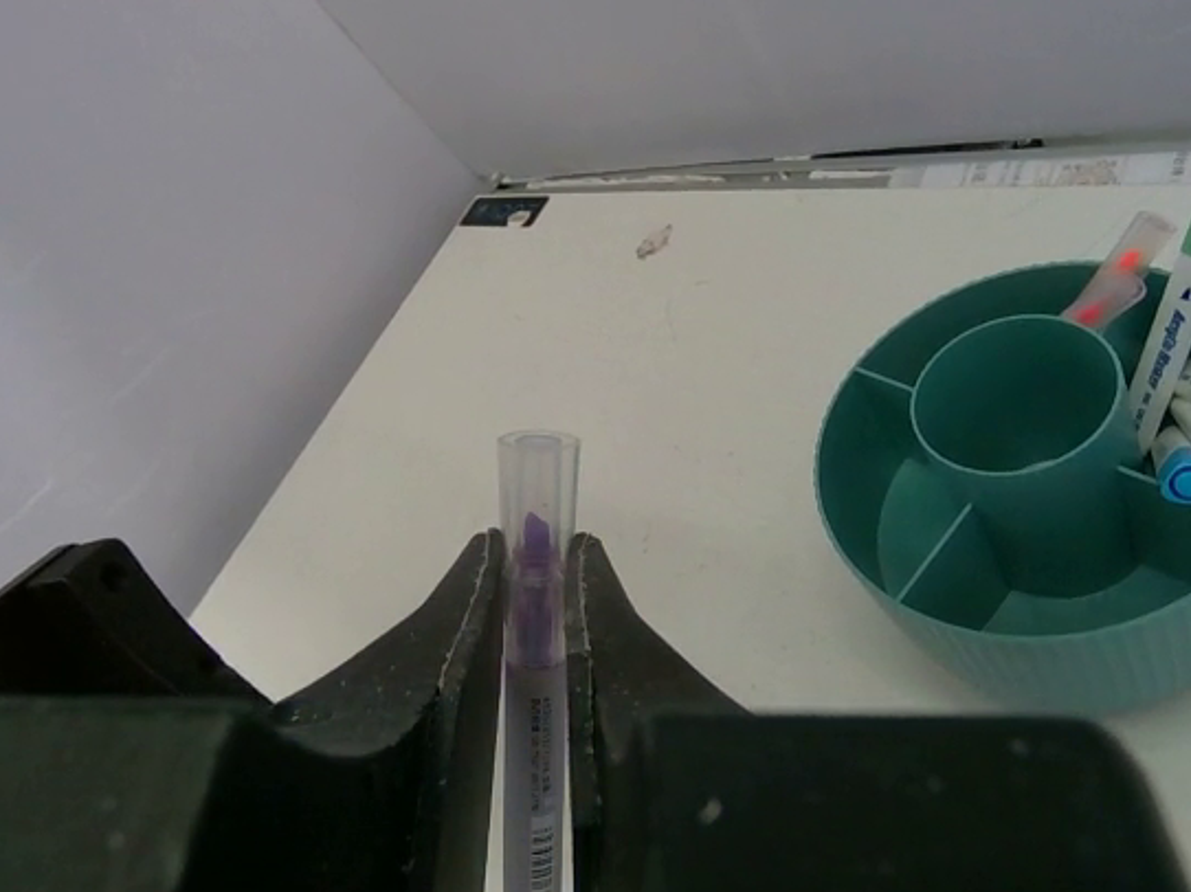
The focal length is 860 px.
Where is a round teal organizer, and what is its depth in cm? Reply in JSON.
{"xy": [994, 506], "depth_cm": 27.8}
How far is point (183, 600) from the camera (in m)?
0.770
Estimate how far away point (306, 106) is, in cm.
75.1
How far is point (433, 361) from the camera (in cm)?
72.0
